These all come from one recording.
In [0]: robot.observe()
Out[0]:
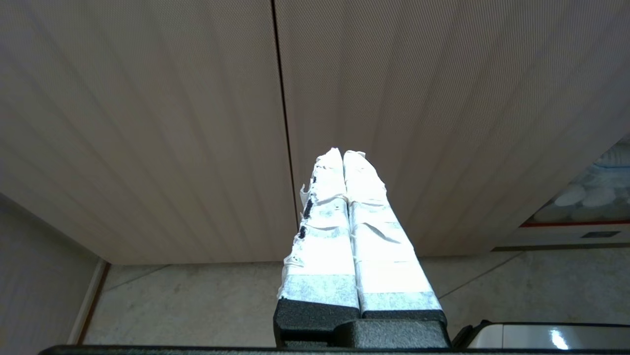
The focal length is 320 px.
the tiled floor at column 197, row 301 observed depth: 702 mm
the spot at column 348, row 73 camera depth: 296 mm
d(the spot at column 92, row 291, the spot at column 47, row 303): 106 mm
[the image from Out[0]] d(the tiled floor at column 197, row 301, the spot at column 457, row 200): 574 mm
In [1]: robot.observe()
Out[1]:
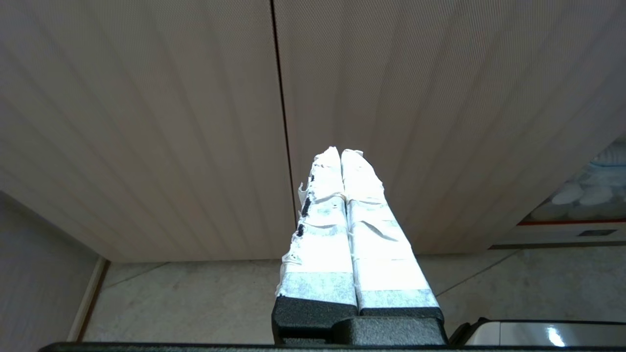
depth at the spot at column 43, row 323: 579 mm
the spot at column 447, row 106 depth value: 336 mm
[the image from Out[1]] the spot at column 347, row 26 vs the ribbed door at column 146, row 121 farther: the ribbed door at column 146, row 121
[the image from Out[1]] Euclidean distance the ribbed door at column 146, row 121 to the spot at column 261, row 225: 271 mm
